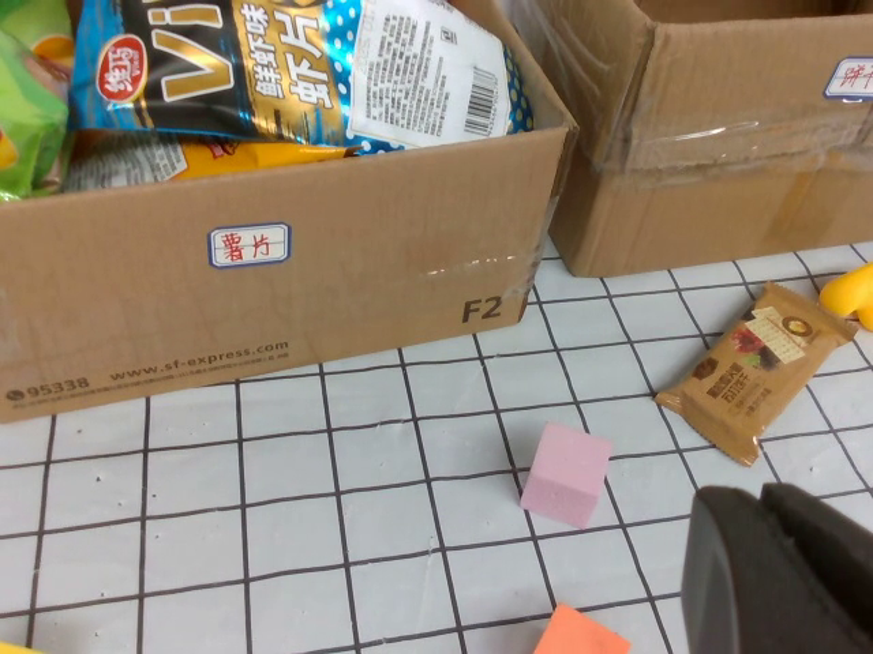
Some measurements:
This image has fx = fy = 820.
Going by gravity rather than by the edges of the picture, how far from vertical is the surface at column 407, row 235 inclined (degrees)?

2

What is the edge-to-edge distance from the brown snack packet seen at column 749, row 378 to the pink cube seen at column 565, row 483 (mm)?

71

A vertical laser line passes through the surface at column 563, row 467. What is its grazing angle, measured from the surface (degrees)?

87

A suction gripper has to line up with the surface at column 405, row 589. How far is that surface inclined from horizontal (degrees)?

0

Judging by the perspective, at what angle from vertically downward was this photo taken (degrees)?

42

